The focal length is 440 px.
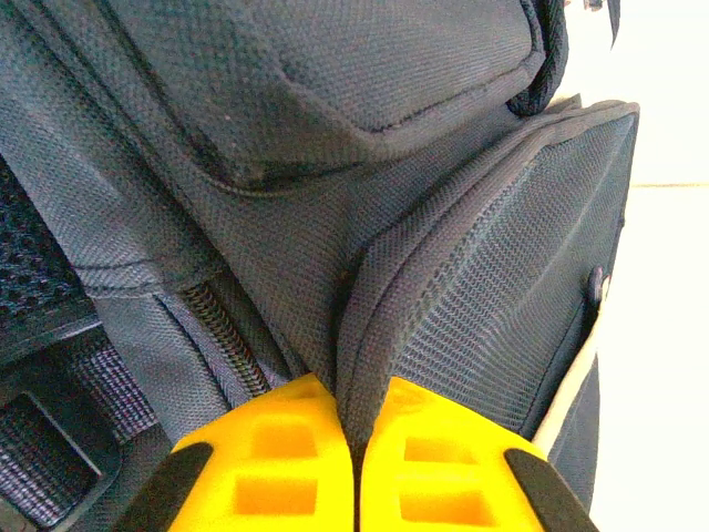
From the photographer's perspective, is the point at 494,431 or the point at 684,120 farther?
the point at 684,120

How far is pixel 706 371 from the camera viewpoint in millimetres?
547

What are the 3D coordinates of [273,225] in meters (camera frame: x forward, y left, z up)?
(0.081, 0.015, 0.007)

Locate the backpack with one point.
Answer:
(366, 100)

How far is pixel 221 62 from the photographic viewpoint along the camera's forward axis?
65mm

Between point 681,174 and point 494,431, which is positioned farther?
point 681,174

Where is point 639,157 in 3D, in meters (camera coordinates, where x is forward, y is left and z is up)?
(0.621, -0.415, 0.153)

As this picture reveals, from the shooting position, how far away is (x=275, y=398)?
0.078 m

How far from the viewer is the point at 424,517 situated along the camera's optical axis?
2.39 inches

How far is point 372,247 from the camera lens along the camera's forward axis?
9.8 centimetres

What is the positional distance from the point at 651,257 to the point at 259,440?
727 millimetres

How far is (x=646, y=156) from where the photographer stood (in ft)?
2.016

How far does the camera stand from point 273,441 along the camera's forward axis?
7.0cm

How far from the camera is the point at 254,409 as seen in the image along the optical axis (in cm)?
7.3

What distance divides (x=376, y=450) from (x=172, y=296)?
0.162 feet

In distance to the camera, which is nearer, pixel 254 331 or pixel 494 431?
pixel 494 431

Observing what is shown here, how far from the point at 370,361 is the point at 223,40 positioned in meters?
0.057

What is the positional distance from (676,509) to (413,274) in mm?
634
